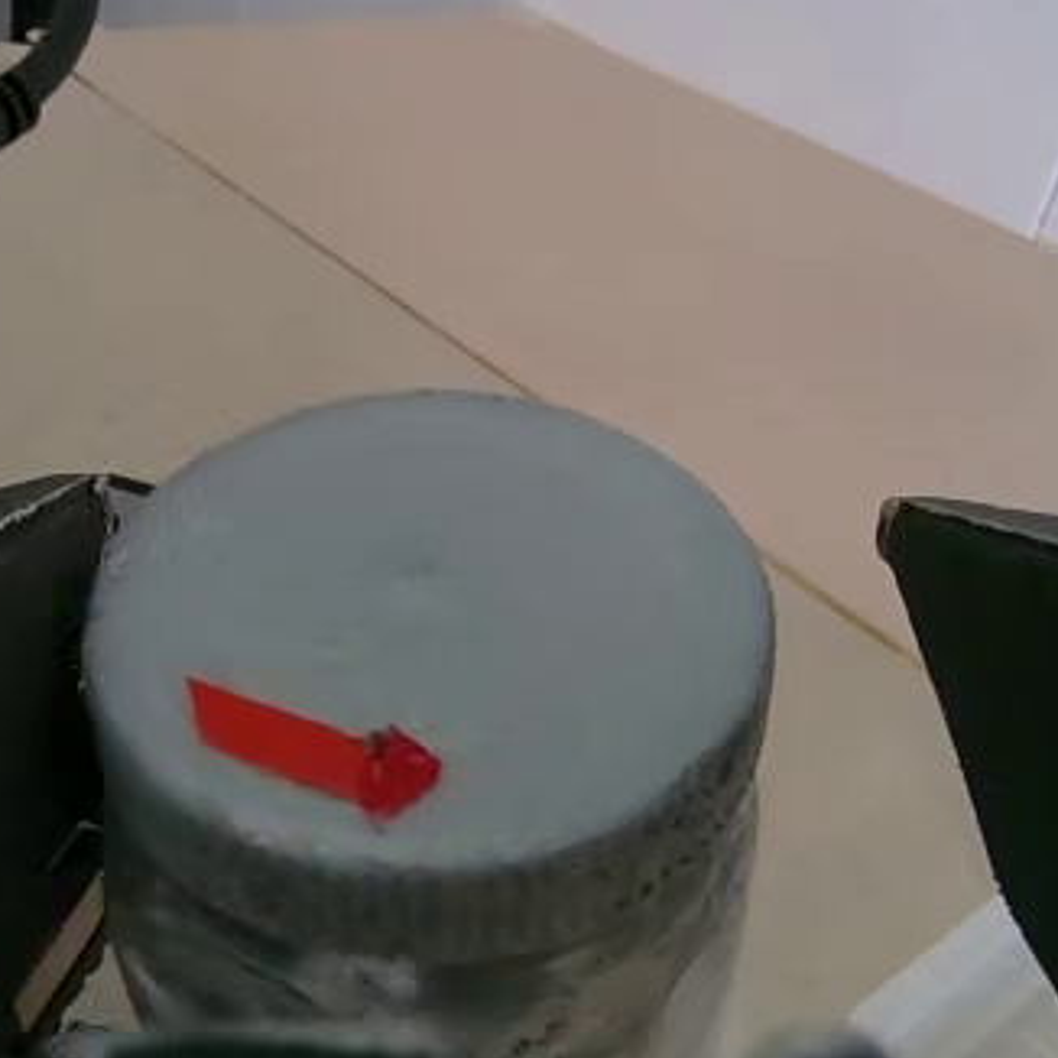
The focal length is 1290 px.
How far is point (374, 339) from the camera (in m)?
0.471
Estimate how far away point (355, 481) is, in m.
0.093
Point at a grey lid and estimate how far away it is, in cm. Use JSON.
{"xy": [433, 683], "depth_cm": 7.7}
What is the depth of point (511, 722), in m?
0.075
